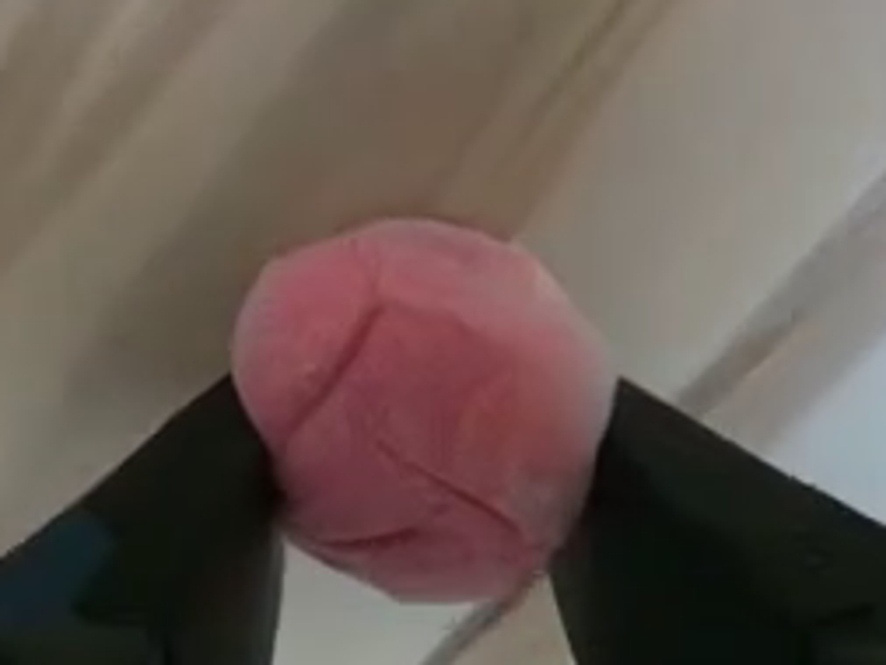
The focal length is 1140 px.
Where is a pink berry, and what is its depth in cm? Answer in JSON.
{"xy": [418, 407], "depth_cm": 8.4}
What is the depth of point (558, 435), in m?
0.085
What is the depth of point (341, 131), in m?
0.101
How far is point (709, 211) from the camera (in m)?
0.104
